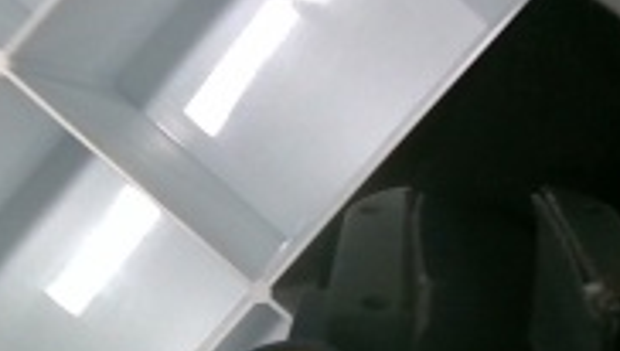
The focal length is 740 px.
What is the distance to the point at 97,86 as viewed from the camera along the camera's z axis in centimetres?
17.2

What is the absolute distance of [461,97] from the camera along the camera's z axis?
0.367 ft

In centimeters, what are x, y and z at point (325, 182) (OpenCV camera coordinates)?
(0.4, 0.2, 18.3)

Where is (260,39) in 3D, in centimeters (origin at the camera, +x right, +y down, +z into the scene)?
(-1.1, -3.2, 18.2)

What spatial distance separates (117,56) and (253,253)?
0.189 ft

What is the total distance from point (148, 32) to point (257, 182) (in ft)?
0.140

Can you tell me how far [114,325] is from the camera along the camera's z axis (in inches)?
7.45

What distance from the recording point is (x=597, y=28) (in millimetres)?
103

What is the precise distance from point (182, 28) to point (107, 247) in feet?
0.184

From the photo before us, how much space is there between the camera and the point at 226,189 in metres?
0.181

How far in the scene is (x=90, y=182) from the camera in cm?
18.8

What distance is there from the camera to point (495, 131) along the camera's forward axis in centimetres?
11.2

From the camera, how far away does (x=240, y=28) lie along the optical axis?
18.2 cm

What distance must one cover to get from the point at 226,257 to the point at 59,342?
8.0 cm

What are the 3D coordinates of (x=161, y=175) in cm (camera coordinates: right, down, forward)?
(-2.8, 0.0, 14.8)

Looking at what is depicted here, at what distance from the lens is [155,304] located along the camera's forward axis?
188 millimetres
